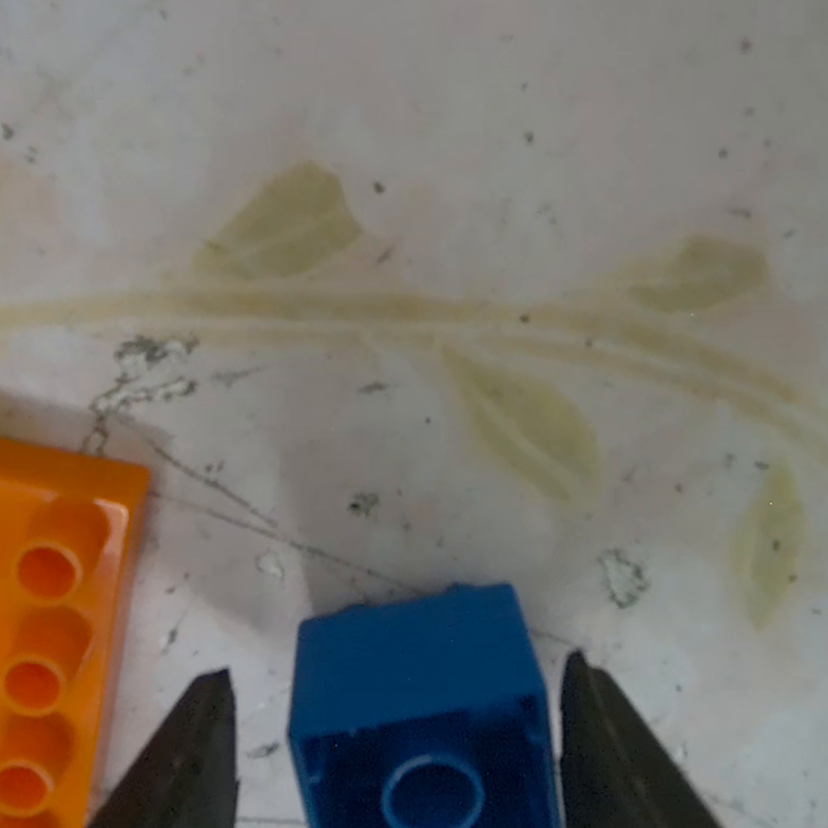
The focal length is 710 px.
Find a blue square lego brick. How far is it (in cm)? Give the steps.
Position in the image: (418, 718)
Opposite edges: (299, 777), (548, 730)
Apparent span = sqrt((548 - 299)**2 + (777 - 730)**2) = 253 px
Actual span ~ 3.1 cm
Depth = focal length * actual span / apparent span = 710 * 3.1 / 253 = 8.7 cm
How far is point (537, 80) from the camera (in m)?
0.090
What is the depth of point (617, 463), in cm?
10.4
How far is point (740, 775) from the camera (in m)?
0.121
